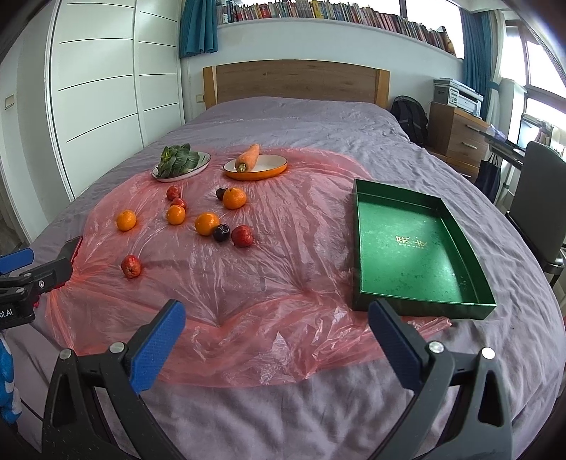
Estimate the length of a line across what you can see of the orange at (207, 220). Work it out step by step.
Physical size ≈ 4.1 cm
Edge pixels: (198, 232), (214, 213)
Size in the image = √((214 − 198)² + (232 − 213)²) = 25 px
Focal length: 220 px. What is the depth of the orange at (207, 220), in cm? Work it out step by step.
Depth = focal length × physical size / size in the image = 220 × 4.1 / 25 = 36.1 cm
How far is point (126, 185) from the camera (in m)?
0.459
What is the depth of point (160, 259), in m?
0.300
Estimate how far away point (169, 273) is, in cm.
27.8
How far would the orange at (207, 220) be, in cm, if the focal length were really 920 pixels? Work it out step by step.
Depth = focal length × physical size / size in the image = 920 × 4.1 / 25 = 150.9 cm
